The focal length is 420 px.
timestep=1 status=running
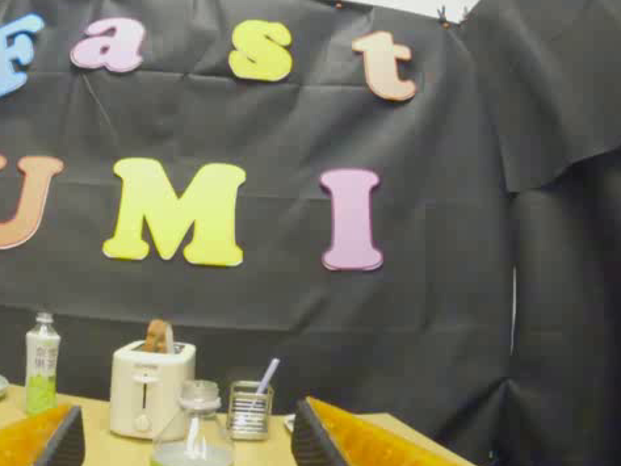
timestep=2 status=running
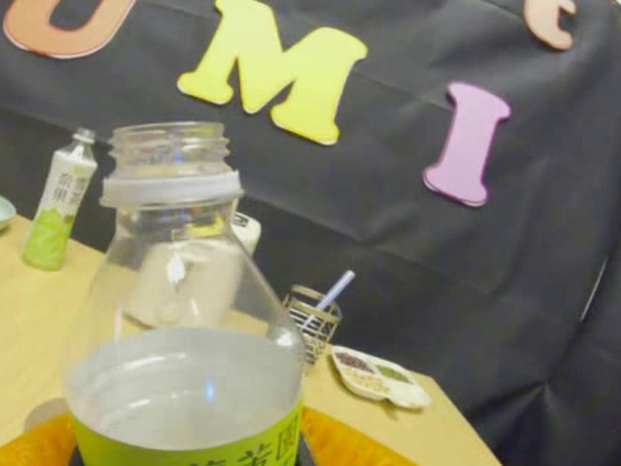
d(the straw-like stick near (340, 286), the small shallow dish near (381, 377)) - 17.0 centimeters
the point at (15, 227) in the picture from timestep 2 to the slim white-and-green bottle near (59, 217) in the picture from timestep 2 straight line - 18.7 centimeters
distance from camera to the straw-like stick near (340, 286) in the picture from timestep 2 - 59.1 centimeters
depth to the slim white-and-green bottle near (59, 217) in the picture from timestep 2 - 46.6 centimeters
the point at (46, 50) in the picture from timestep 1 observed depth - 96.3 centimeters
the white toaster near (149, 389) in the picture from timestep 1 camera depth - 54.5 centimeters
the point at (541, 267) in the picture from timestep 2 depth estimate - 80.4 centimeters
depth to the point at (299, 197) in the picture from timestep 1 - 100.4 centimeters
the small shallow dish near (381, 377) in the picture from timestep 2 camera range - 59.1 centimeters
